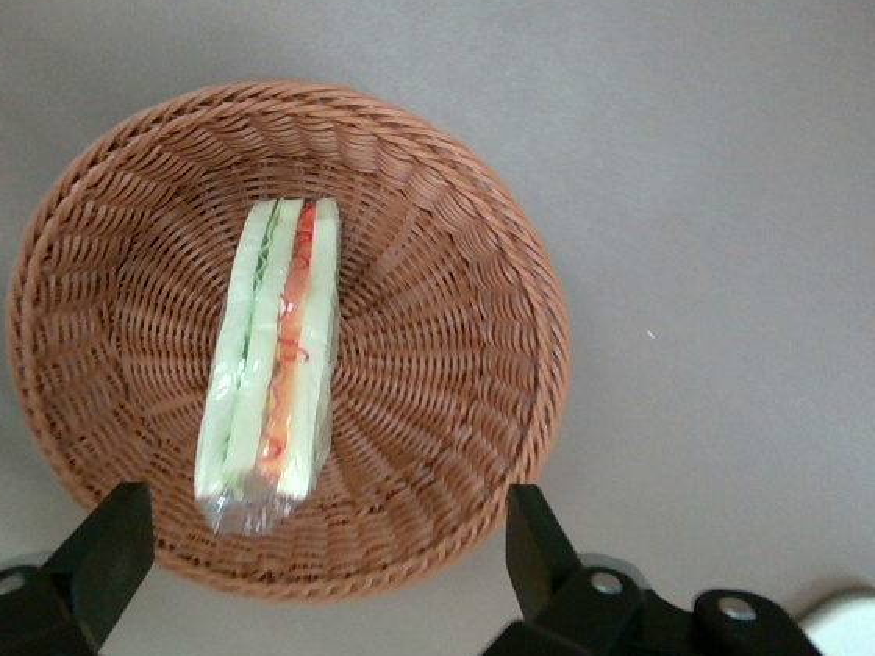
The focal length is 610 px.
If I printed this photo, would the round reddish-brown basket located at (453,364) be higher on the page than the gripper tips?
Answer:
yes
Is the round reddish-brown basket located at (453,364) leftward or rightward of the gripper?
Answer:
right
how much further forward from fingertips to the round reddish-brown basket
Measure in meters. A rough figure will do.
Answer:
0.19
